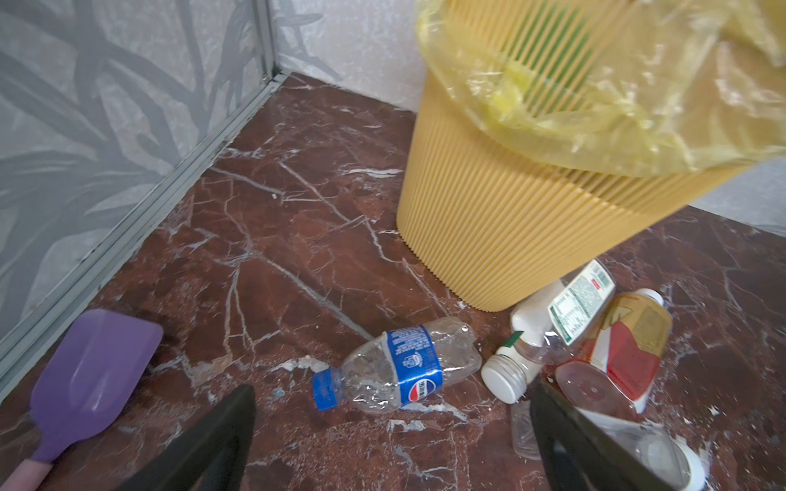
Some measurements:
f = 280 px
What direction, left or right, puts the gripper in line with the purple scoop located at (88, 379)? Left
The distance from the gripper fingertips to the crushed blue-labelled bottle located at (427, 356) is what? Roughly is fine. About 169 millimetres
How far must I push the gripper forward so the fingertips line up with the purple scoop located at (88, 379)? Roughly is fine. About 98 millimetres
